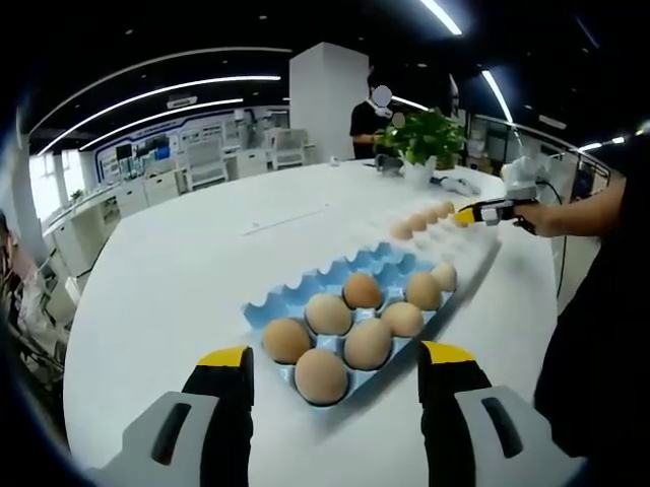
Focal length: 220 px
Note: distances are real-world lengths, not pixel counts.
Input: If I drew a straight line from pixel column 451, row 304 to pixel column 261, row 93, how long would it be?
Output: It's about 7167 mm.
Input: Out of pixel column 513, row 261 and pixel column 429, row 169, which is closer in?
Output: Pixel column 513, row 261 is nearer.
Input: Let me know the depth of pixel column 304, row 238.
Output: The depth is 421 mm.
